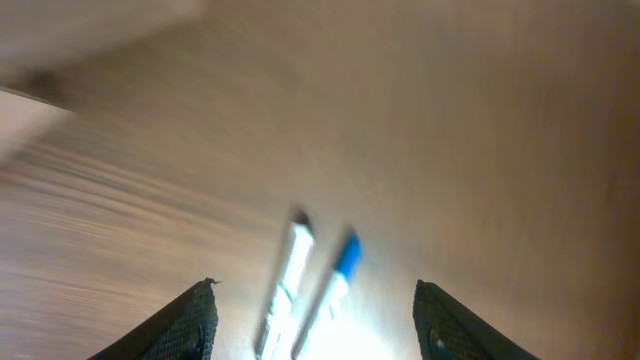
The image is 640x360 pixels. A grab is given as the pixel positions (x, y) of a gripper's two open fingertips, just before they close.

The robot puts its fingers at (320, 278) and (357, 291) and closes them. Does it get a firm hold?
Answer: Yes

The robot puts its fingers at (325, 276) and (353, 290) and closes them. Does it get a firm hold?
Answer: Yes

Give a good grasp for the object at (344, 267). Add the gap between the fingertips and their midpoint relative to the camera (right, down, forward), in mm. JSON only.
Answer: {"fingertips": [[322, 276], [355, 290]], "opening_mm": 38, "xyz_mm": [22, 104, 320]}

